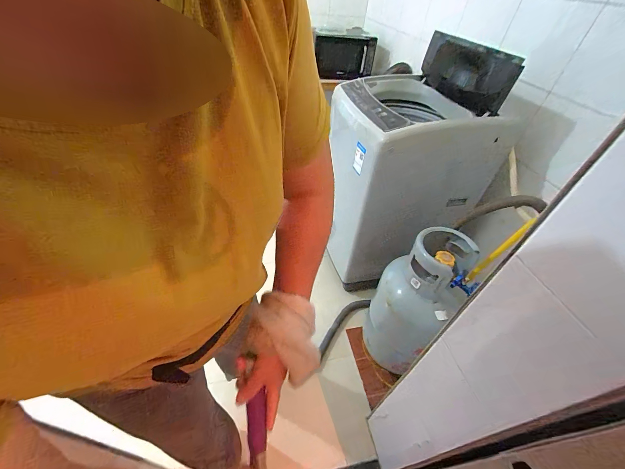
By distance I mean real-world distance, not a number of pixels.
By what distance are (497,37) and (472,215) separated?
86.3cm

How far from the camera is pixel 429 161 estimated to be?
1.148 meters

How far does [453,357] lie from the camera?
72.8cm

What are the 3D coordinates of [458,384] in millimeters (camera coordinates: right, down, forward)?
(383, 394, 703)

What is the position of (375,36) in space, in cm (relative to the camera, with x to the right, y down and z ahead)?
(44.4, -140.8, 190.2)

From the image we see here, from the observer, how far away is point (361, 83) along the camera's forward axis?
1.154 meters

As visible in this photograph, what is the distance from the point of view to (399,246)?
123.0cm

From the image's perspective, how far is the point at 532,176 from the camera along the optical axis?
3.224 ft

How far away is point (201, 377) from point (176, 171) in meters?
0.588

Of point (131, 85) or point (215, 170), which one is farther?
point (215, 170)

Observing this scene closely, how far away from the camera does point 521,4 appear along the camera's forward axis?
114.3cm

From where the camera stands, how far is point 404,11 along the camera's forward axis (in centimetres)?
173.1

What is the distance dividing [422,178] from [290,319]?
104.4 cm

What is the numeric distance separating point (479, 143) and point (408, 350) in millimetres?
806

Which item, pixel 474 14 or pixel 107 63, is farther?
pixel 474 14

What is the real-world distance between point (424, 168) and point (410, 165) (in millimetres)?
66

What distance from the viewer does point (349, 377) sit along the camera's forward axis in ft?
3.805

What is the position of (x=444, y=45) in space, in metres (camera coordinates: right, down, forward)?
(0.544, -0.783, 1.106)

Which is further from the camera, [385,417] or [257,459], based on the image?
[385,417]

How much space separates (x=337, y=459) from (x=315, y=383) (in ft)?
0.877

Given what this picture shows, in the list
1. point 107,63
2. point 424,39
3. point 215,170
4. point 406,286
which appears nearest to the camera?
point 107,63

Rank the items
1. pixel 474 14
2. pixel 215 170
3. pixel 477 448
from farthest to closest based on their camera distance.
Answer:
pixel 474 14 → pixel 477 448 → pixel 215 170

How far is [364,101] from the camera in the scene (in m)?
1.027
